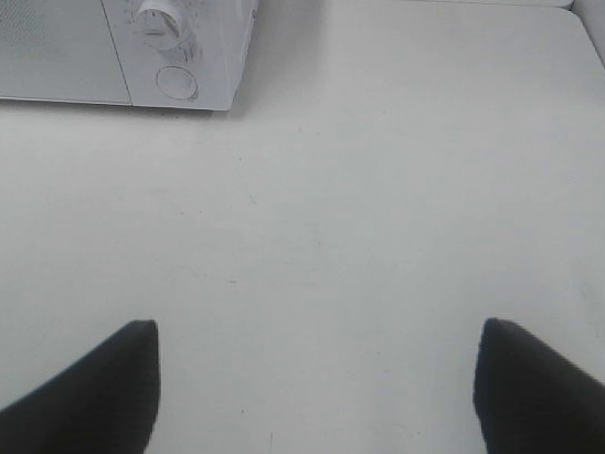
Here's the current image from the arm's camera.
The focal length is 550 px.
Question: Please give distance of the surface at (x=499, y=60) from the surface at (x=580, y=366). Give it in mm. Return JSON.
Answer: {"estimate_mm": 358}

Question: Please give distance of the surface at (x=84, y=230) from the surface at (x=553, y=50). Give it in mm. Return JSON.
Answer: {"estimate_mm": 527}

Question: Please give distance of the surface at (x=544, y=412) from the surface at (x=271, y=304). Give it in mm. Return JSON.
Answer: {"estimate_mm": 325}

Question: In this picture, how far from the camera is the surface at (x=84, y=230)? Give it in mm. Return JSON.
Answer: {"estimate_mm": 453}

